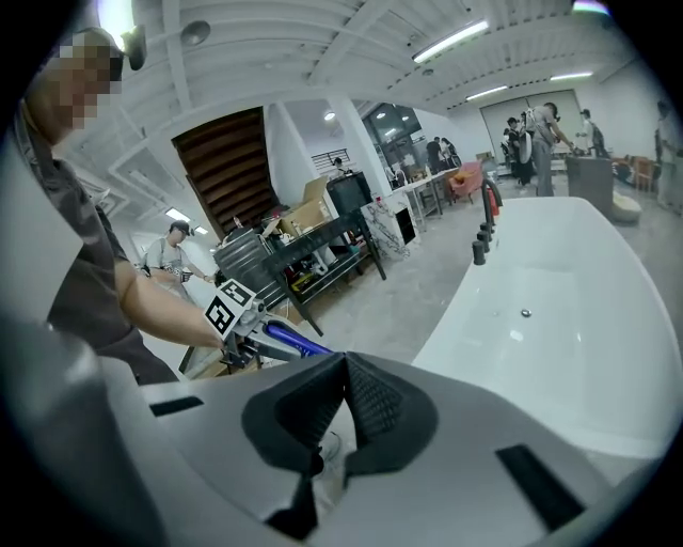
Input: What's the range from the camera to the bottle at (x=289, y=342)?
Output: 0.27m
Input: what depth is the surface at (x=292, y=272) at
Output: 2.10m
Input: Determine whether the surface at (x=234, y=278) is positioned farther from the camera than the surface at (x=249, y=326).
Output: Yes
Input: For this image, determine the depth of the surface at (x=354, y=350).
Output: 1.14m
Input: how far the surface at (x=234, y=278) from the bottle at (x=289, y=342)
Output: 1.61m
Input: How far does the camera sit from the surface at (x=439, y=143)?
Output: 3.85m
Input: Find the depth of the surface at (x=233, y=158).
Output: 1.86m
